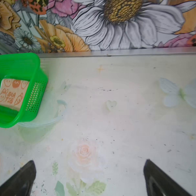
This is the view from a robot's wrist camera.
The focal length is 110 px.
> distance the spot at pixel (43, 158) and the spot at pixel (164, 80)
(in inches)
17.5 in
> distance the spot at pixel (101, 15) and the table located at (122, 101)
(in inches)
9.7 in
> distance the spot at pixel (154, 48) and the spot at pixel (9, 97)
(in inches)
24.1 in
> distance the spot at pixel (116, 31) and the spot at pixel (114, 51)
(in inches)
2.7 in
